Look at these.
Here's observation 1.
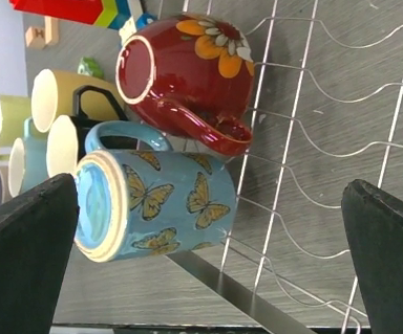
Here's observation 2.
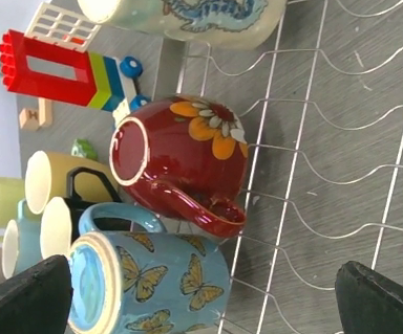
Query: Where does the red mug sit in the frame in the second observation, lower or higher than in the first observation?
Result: lower
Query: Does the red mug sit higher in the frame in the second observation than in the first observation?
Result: no
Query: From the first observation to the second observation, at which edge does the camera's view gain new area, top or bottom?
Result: top
